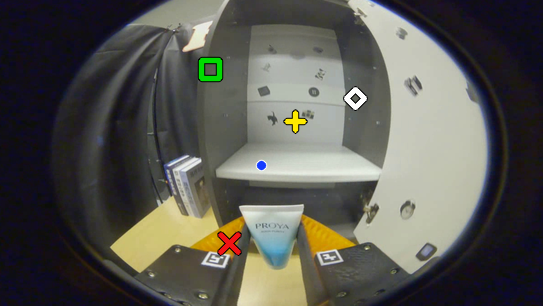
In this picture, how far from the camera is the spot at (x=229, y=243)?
86mm
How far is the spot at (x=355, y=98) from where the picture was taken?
381mm
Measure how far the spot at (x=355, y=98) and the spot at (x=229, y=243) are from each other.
496mm
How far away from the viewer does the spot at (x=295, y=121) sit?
505mm
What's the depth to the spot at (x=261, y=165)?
292mm
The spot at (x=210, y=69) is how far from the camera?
216mm
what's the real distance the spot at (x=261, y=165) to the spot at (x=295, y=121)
281mm
